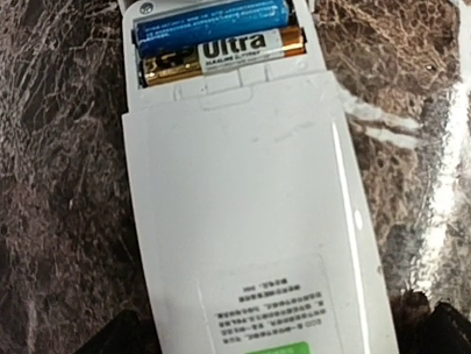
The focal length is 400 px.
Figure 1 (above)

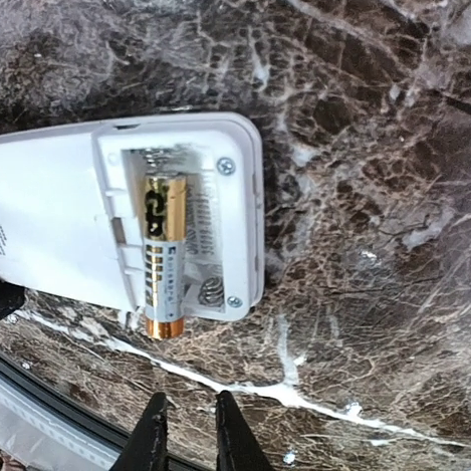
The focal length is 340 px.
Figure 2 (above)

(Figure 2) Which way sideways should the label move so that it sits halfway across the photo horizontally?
Right
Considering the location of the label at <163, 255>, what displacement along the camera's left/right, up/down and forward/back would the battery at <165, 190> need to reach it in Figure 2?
Left: 0.0 in / down: 0.6 in / forward: 0.2 in
